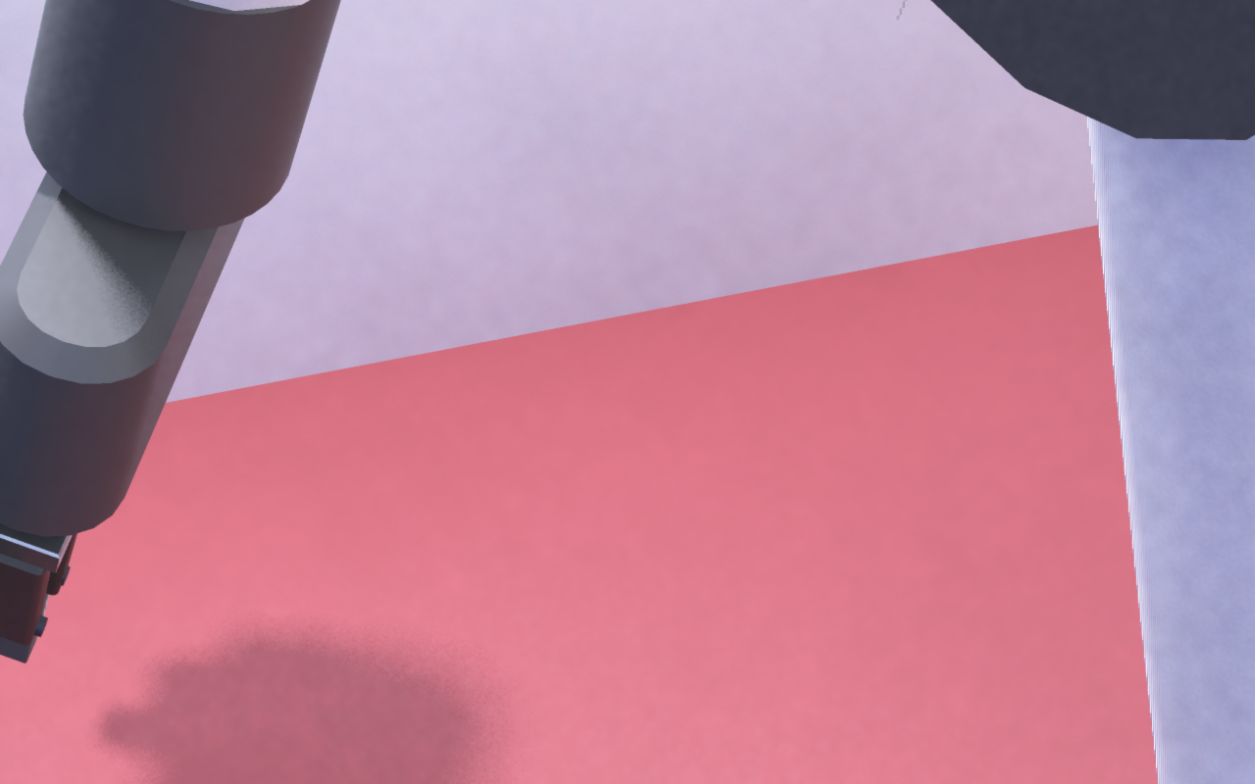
The image puts point (55, 587) at a depth of 76.9 cm.
The z-distance from the camera to point (1162, 189) is 47.1 cm.
Out of point (1109, 439) and point (13, 596), the one further from the camera is point (1109, 439).
